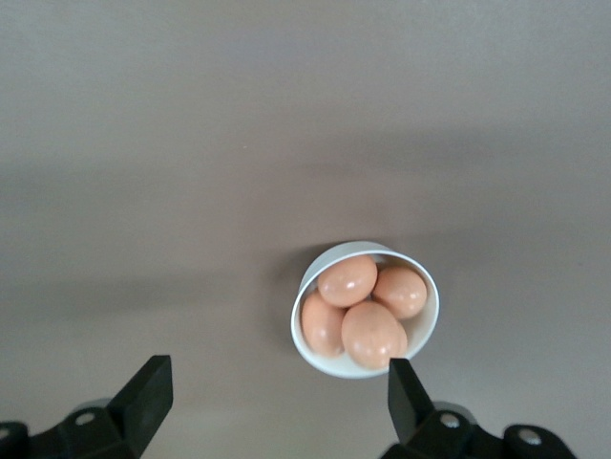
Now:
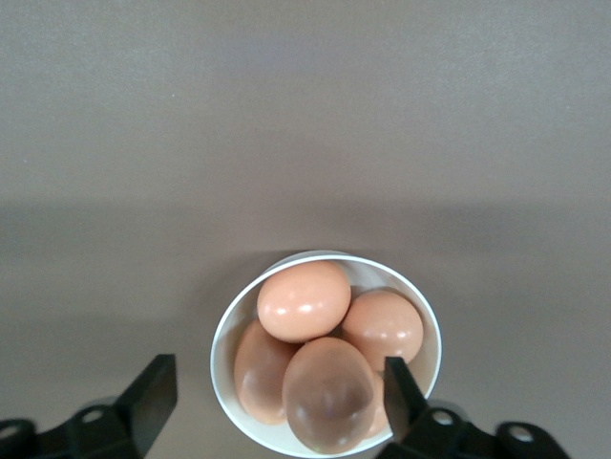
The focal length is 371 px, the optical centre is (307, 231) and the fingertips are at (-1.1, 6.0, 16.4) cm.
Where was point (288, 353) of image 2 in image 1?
[341, 313]
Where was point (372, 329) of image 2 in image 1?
[394, 293]
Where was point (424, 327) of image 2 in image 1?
[427, 289]
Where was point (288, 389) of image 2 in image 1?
[347, 336]
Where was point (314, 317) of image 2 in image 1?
[356, 290]
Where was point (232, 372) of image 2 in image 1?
[302, 327]
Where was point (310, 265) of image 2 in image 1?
[350, 259]
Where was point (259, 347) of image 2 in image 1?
[321, 311]
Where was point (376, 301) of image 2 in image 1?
[395, 274]
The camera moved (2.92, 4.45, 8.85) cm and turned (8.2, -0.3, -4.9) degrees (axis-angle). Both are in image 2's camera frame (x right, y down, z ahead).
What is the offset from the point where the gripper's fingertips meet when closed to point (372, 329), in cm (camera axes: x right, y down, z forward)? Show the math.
Match in image 1: (394, 293)
Lens distortion: small
With the camera's turn undone = (394, 293) rotated by (-8.2, 0.3, 4.9) degrees = (391, 357)
Parallax in y = 357 - 329 = 28 px
Pixels from centre = 357 - 231 = 126 px
Depth = (focal length · move down - pixels from centre · move ahead) / parallax = (371 · 4.45 - 126 · 8.85) / 28 = (1650.95 - 1115.1) / 28 = 535.85 / 28 = 19.1 cm
Right of the camera = (x - centre x) · depth / focal length = (372 - 307) · 19.1 / 371 = 3.3 cm
Down from the camera = (y - centre y) · depth / focal length = (329 - 231) · 19.1 / 371 = 5.0 cm
From the fingertips = (right, down, depth) - fingertips = (3.3, 5.0, 19.1) - (-1.1, 6.0, 16.4) = (4.4, -1.0, 2.7) cm
Between the fingers? no
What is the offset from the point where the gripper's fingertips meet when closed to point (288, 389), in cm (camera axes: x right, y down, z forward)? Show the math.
Match in image 1: (347, 336)
Lens distortion: small
With the camera's turn undone = (347, 336) rotated by (-8.2, 0.3, 4.9) degrees = (339, 400)
Parallax in x = 339 - 288 = 51 px
Pixels from centre = 339 - 307 = 32 px
Depth = (focal length · move right - pixels from centre · move ahead) / parallax = (371 · 2.92 - 32 · 8.85) / 51 = (1083.32 - 283.2) / 51 = 800.12 / 51 = 15.7 cm
Right of the camera = (x - centre x) · depth / focal length = (288 - 307) · 15.7 / 371 = -0.8 cm
Down from the camera = (y - centre y) · depth / focal length = (389 - 231) · 15.7 / 371 = 6.7 cm
From the fingertips = (right, down, depth) - fingertips = (-0.8, 6.7, 15.7) - (-1.1, 6.0, 16.4) = (0.3, 0.7, -0.7) cm
Between the fingers? yes
